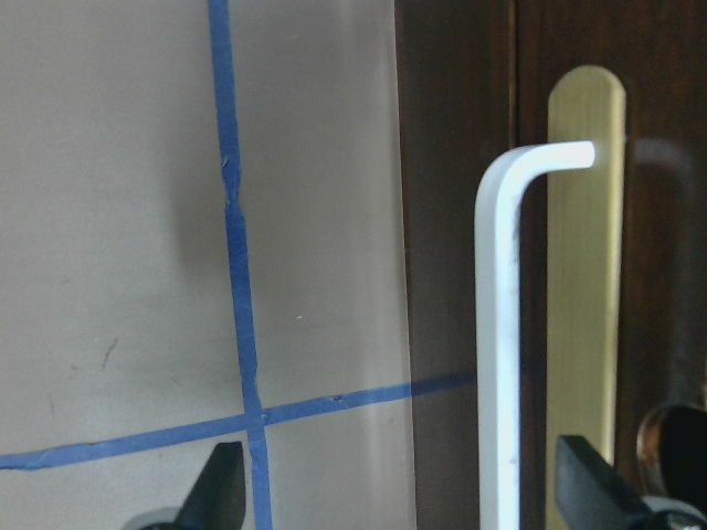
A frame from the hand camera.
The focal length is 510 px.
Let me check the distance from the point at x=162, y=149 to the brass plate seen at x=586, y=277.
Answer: 8.1 inches
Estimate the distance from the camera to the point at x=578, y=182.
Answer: 6.1 inches
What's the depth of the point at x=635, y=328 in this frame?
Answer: 5.7 inches
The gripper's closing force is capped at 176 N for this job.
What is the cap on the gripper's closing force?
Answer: The closing force is capped at 176 N.
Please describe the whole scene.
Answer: A pale surface marked with crossing strips of blue tape fills the left side, and dark brown wood is on the right. A white bent handle stands out in front of a long, gold-coloured plate with a rounded top. Dark gripper fingers show at the bottom edge.
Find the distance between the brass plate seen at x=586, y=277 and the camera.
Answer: 6.2 inches
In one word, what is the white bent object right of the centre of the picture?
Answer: Handle
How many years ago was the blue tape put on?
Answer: The photo can't show how long ago the blue tape was put on.
